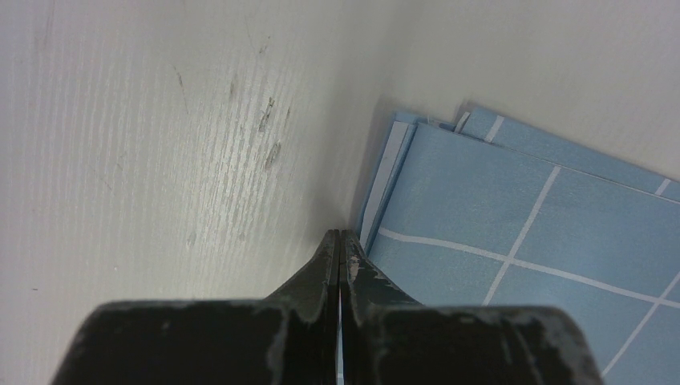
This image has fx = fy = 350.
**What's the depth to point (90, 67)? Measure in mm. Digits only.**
122

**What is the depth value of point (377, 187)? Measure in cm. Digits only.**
14.0

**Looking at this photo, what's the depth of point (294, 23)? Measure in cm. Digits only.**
11.9

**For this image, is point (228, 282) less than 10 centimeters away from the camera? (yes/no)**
no

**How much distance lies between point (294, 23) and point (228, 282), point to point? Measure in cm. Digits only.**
11.0

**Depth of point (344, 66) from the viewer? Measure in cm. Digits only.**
12.5

